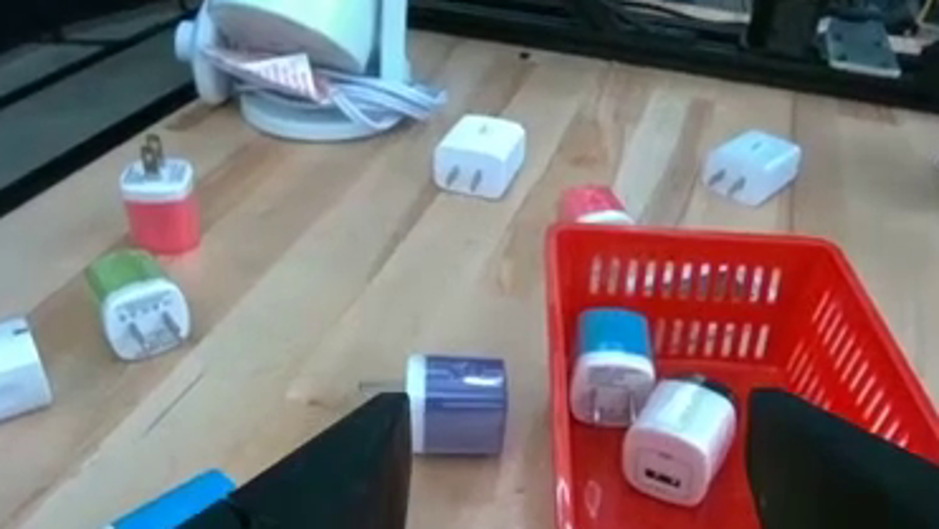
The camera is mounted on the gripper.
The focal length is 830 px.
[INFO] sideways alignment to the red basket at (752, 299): Right by 3 inches
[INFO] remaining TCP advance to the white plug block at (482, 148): 13 inches
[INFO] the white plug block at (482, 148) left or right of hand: Left
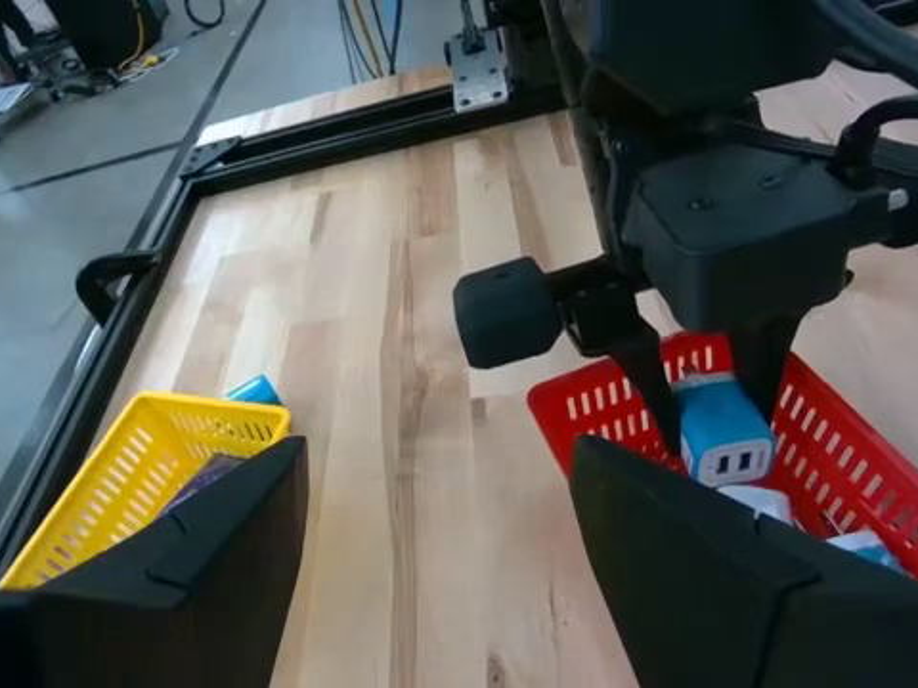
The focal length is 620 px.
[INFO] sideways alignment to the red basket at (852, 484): Right by 7 inches
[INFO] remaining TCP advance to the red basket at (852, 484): 4 inches
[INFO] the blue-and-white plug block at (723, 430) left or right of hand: Right
